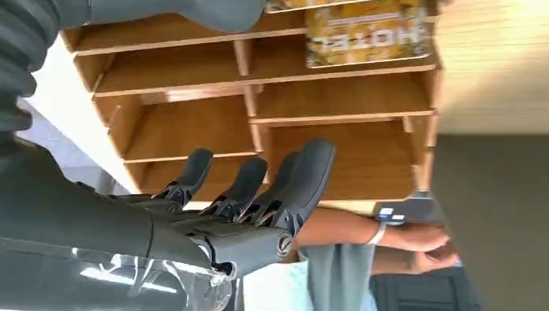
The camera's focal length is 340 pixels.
In camera coordinates, the spot at (423, 85) has a depth of 19.5 cm.
The segment joining the spot at (112, 115) and the spot at (423, 85) has a length of 19.9 cm.
The distance from the camera to the spot at (255, 64) comes out to 19.3 cm.
The spot at (494, 217) lies at a distance from the spot at (485, 107) of about 12.7 cm.
